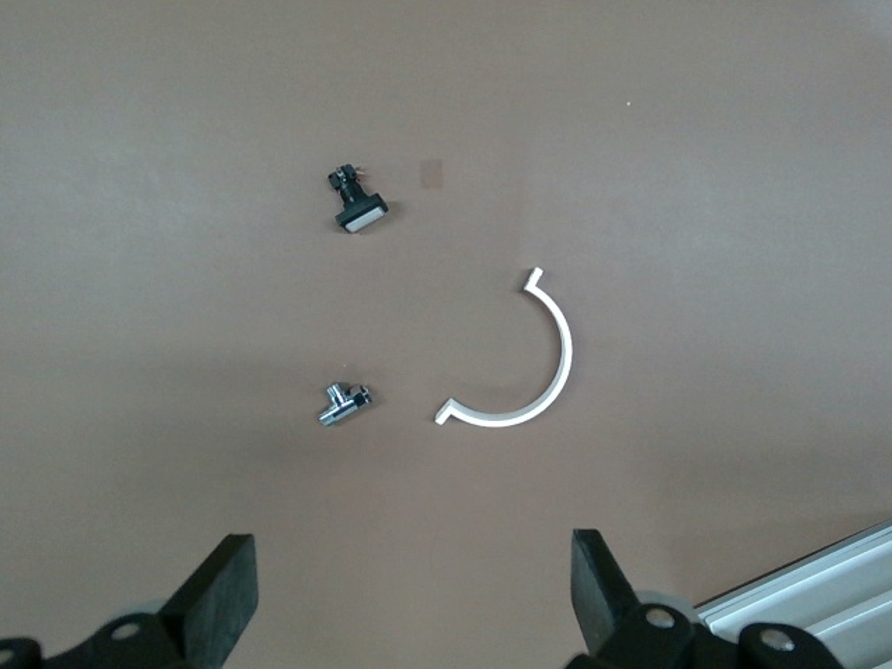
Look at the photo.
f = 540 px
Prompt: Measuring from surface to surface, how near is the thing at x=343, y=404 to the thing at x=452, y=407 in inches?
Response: 2.8 inches.

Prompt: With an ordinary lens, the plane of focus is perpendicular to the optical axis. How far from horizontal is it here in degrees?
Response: 6 deg.

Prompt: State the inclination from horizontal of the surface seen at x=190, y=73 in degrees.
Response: 0 deg.

